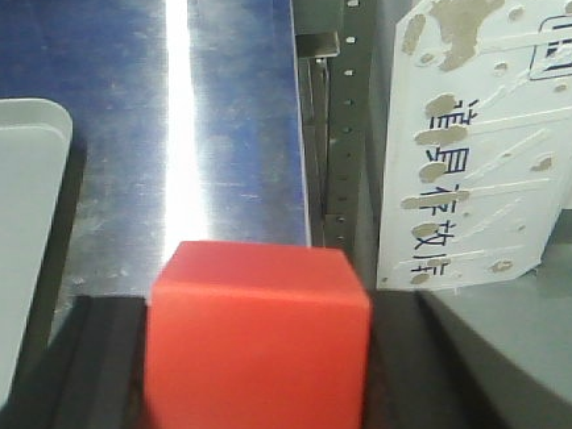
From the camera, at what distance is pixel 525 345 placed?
3.853ft

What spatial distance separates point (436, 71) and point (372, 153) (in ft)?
0.698

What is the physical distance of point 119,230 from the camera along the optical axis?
35.8 cm

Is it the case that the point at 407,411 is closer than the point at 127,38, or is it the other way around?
the point at 407,411

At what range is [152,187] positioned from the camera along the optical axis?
0.375 m

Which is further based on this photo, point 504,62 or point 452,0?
point 504,62

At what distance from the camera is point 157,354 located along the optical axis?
94 mm

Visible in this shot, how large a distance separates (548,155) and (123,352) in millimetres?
987

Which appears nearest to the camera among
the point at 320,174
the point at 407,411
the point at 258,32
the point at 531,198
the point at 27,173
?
the point at 407,411

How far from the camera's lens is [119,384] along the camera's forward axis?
8.8 centimetres

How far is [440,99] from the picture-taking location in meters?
0.863

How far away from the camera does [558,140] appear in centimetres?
96.1

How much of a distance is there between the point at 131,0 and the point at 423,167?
0.586 metres

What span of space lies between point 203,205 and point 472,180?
2.357 feet

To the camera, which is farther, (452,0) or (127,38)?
(452,0)

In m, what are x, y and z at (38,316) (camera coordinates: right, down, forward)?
(-0.124, 0.051, 0.328)

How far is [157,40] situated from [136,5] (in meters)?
0.046

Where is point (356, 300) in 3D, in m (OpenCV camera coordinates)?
(0.010, 0.012, 0.095)

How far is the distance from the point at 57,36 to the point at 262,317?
1.399ft

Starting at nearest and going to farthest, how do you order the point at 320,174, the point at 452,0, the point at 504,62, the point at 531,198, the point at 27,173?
the point at 27,173
the point at 452,0
the point at 504,62
the point at 320,174
the point at 531,198

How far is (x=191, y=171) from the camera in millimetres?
381

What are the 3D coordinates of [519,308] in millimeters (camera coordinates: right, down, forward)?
(417, 167, 1212)

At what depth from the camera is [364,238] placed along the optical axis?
1184mm
